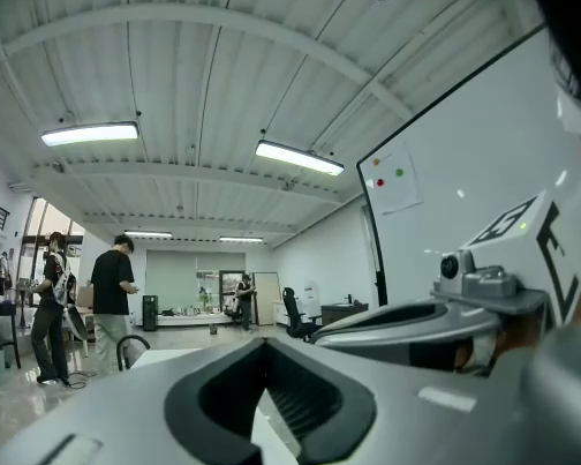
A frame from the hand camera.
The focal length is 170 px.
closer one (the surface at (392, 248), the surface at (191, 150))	The surface at (392, 248).
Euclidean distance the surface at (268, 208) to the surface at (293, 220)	0.99 metres.
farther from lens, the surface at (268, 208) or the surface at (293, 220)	The surface at (293, 220).
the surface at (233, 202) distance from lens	3.30 metres.
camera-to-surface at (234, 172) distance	2.42 metres.
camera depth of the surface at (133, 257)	3.88 metres.
